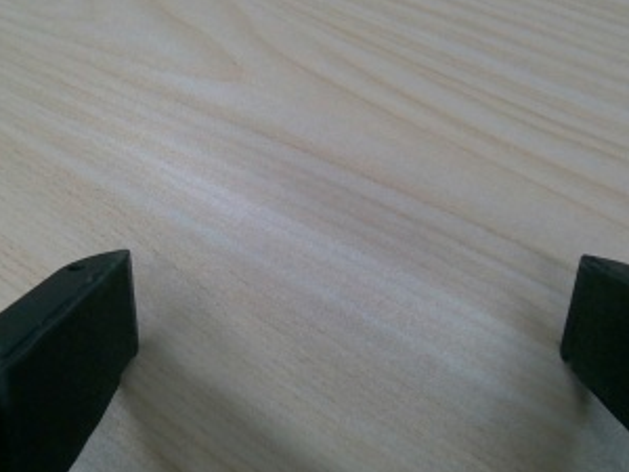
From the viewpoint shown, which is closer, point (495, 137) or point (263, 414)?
point (263, 414)

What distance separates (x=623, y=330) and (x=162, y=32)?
0.144 m

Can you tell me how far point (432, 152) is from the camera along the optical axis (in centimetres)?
12.4

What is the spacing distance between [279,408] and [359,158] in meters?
0.066

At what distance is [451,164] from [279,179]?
46mm

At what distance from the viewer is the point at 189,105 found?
12.9 centimetres

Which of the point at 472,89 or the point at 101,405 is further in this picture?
the point at 472,89

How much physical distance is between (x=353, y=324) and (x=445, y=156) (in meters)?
0.054

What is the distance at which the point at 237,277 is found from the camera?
0.347 ft

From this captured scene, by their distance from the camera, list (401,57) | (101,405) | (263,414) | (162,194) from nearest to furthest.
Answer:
(101,405), (263,414), (162,194), (401,57)

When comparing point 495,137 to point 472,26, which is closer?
point 495,137

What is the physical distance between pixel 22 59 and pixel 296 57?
84 millimetres

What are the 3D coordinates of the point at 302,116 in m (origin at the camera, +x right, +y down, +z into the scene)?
(-0.003, -0.034, 0.129)

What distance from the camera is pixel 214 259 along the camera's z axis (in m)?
0.108

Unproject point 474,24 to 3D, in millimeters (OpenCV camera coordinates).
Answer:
(52, -69, 148)

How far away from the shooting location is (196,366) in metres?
0.096

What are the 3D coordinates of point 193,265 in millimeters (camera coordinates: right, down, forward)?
(-28, 7, 107)

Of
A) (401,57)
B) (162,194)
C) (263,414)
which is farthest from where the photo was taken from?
(401,57)

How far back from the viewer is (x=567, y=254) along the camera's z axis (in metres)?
0.111

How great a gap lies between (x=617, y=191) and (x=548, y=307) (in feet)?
0.133

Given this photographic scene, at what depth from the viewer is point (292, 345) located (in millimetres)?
99

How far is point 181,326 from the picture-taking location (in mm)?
100

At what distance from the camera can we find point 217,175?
0.390 ft
